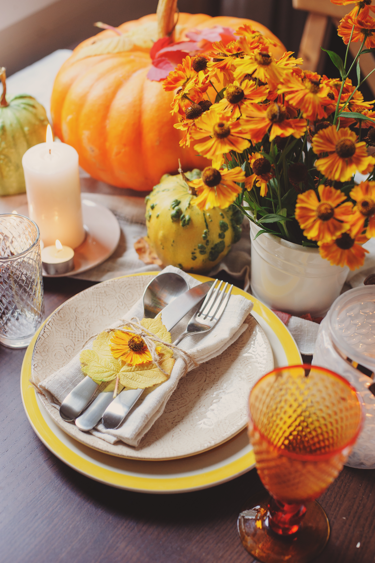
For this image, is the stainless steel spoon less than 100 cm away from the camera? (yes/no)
Yes

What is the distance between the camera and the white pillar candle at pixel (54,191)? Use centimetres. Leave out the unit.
78.9

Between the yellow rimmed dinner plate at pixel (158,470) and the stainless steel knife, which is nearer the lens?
yellow rimmed dinner plate

